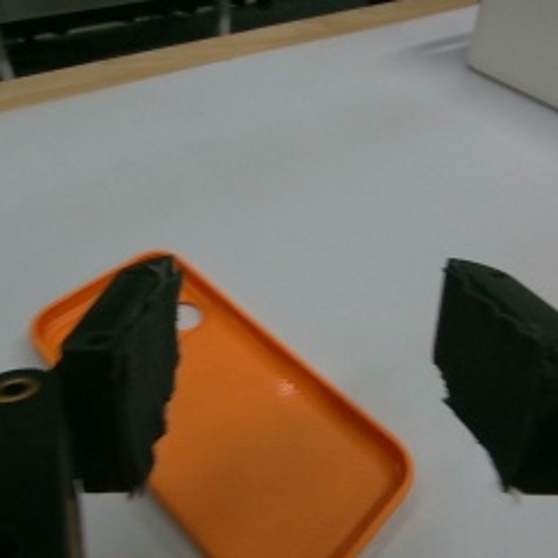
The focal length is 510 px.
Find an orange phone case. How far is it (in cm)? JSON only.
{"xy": [282, 480], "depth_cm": 17.8}
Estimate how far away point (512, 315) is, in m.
0.081
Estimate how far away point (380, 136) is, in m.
0.350
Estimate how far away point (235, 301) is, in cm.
23.7
